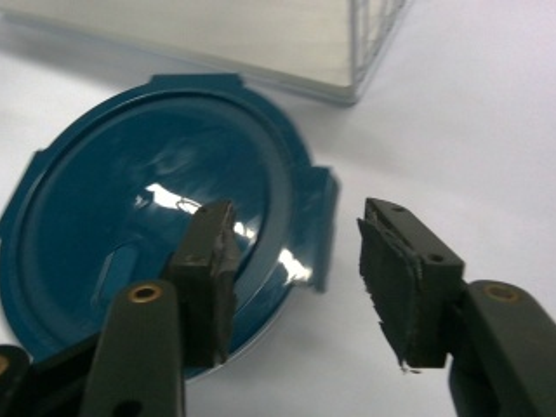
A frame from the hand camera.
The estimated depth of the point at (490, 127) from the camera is 22.6 cm.
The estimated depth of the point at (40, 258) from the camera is 16.4 cm.
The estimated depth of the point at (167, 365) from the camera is 5.3 cm.
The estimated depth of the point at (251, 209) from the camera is 15.6 cm.
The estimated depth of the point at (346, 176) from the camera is 23.1 cm.
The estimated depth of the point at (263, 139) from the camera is 16.7 cm.
